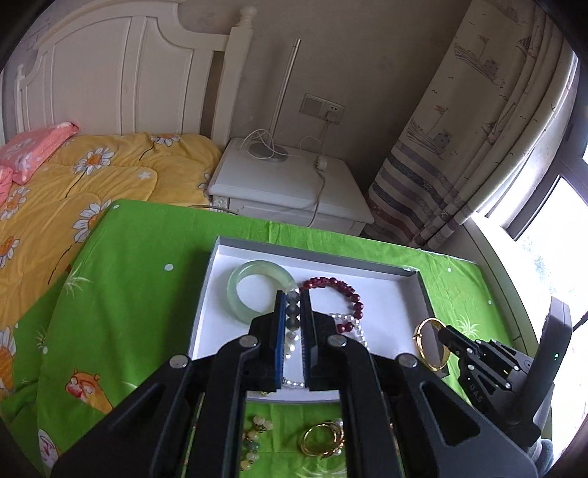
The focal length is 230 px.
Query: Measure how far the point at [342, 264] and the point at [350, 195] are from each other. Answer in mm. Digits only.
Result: 536
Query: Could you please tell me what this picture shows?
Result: It shows a black robotic gripper over a bed with a green cover, where bracelets and bangles lie in and around a shallow white tray while another gripper at the right holds a gold-coloured ring.
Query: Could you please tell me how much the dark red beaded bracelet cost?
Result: I'm sorry, but the photo can't tell me its price.
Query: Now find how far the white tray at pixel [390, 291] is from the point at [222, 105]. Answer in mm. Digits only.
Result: 829
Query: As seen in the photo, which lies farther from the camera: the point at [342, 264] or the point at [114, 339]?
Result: point at [342, 264]
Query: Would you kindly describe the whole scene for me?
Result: This is a bedroom seen from above a bed, with a white headboard, orange floral bedding and a bright green cover. A white bedside table with cables on it stands against a grey wall, beside a patterned curtain and a window. In front, black robotic grippers are positioned around a white tray of bracelets and bangles, with more jewellery lying on the green cover.
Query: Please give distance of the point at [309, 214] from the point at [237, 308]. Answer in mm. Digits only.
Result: 500
